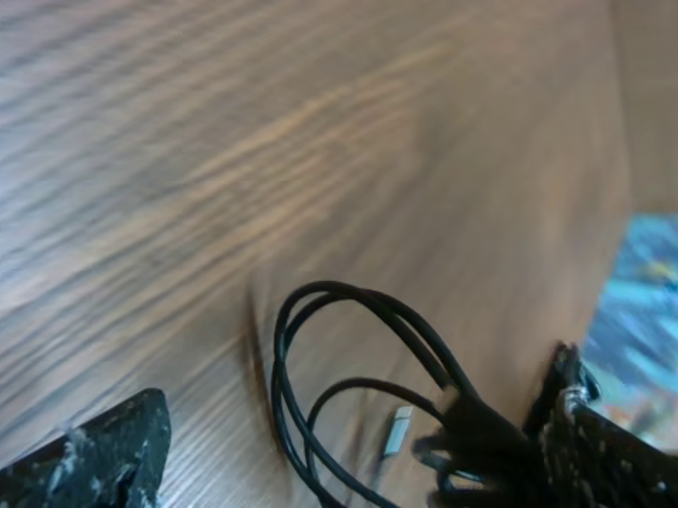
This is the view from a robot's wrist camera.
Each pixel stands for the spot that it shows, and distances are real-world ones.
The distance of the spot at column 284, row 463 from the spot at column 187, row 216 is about 13.3 centimeters.
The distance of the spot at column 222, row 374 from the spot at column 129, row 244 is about 7.0 centimeters.
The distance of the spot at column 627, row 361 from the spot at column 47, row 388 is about 115.0 centimeters.
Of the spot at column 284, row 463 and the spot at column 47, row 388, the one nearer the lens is the spot at column 47, row 388.
